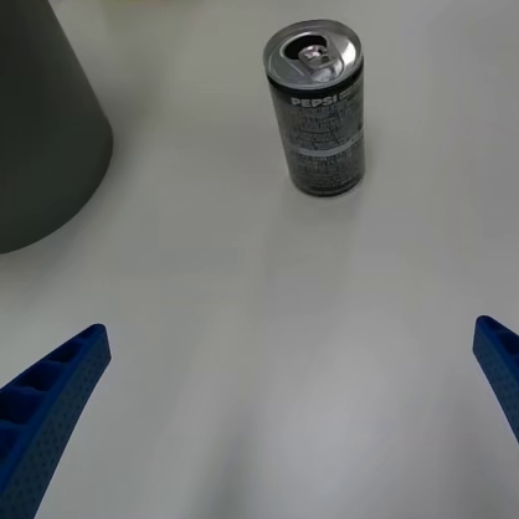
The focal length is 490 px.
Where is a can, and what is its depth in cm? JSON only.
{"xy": [317, 107], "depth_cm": 25.1}
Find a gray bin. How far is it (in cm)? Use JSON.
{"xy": [37, 119], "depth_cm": 28.3}
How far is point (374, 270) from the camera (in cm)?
29.4
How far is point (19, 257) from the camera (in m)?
0.332
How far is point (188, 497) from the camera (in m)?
0.242
